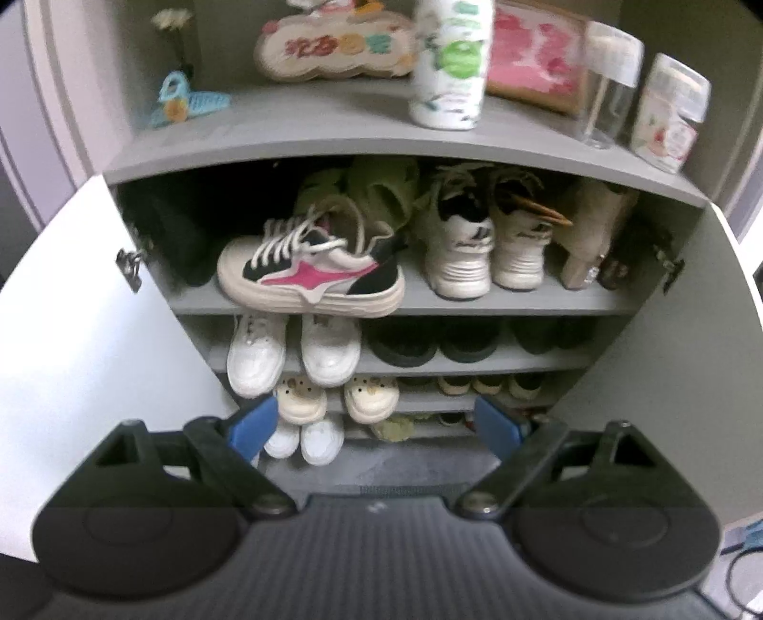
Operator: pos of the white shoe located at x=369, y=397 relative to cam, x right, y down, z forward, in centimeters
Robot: (-2.2, 15.6, 67.0)
